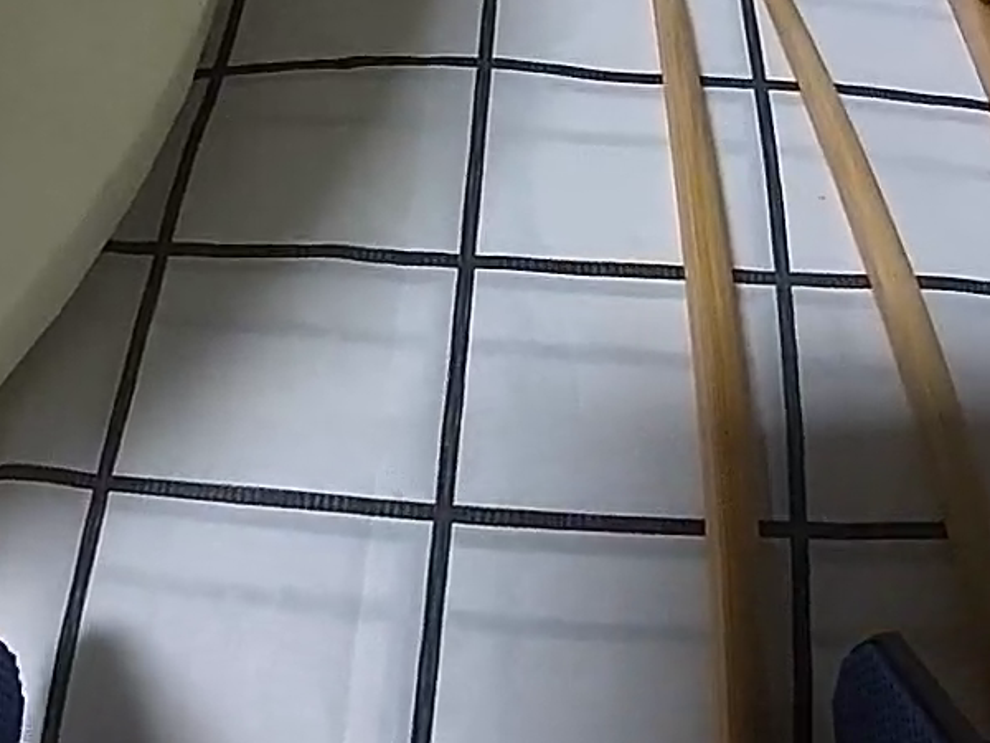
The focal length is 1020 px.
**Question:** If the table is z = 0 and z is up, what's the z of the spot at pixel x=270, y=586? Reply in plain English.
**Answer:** Relative to the table, the height of the spot at pixel x=270, y=586 is 0.000 m.

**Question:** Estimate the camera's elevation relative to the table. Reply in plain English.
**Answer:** The camera is 0.126 m above the table.

